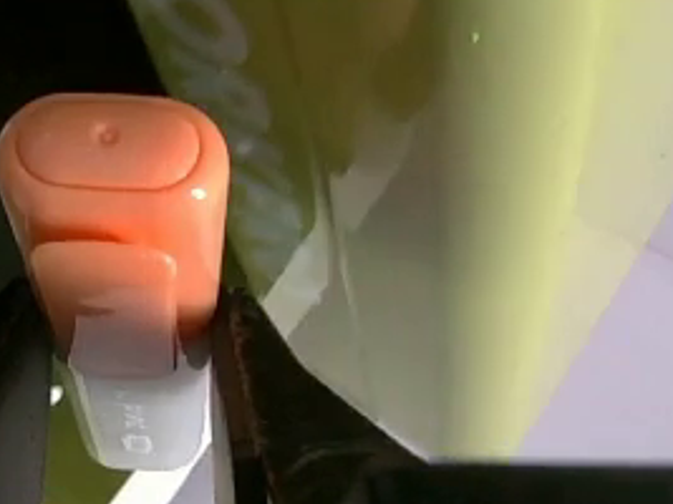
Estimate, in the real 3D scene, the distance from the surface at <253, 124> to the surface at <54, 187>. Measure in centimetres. 4.4 cm
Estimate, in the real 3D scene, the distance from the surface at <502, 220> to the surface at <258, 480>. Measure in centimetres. 5.7 cm
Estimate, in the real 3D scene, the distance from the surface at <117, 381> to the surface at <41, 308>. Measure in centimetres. 2.3 cm
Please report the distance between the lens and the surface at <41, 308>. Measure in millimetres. 131 mm
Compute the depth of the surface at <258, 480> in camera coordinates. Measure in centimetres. 9.1 cm
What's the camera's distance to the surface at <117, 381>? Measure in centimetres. 15.0 cm
